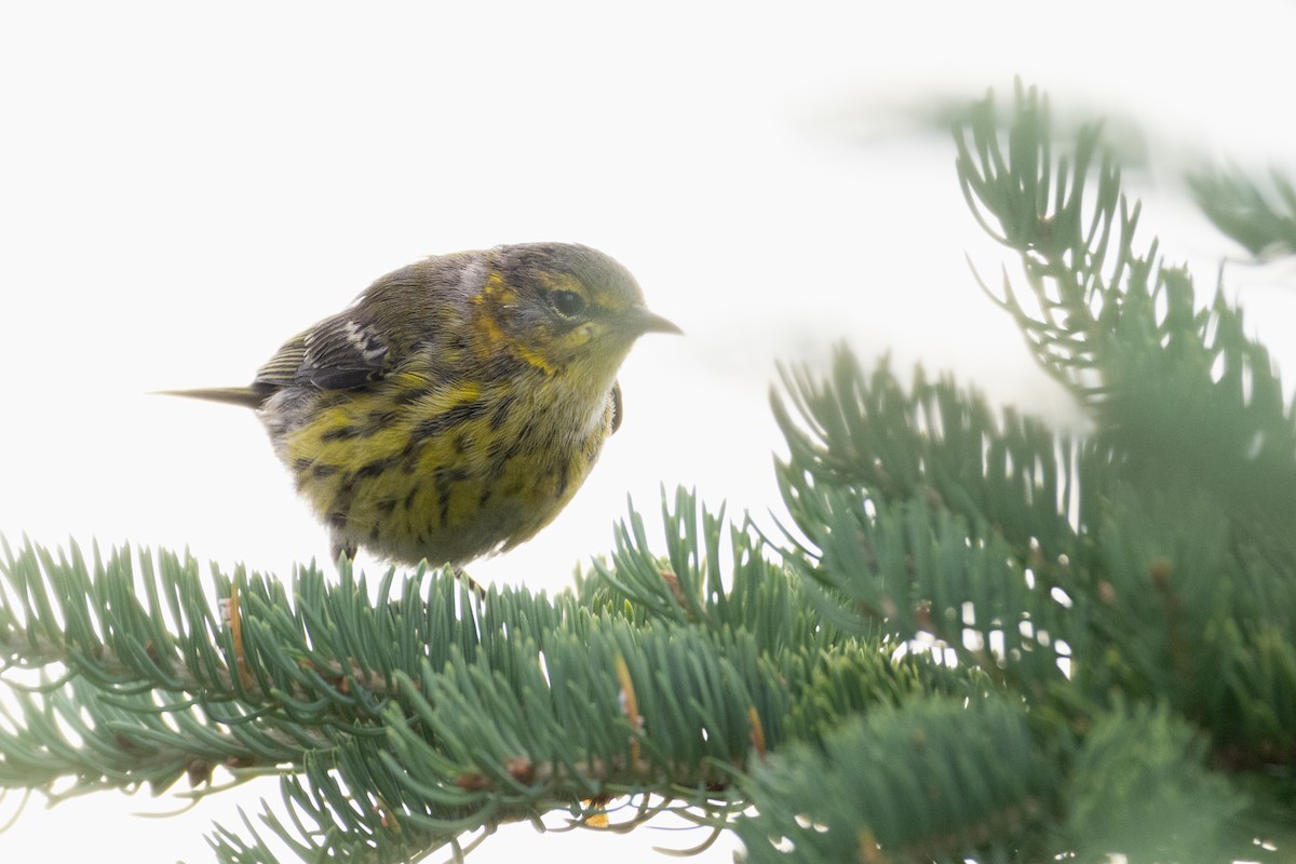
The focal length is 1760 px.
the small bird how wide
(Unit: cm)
5.3
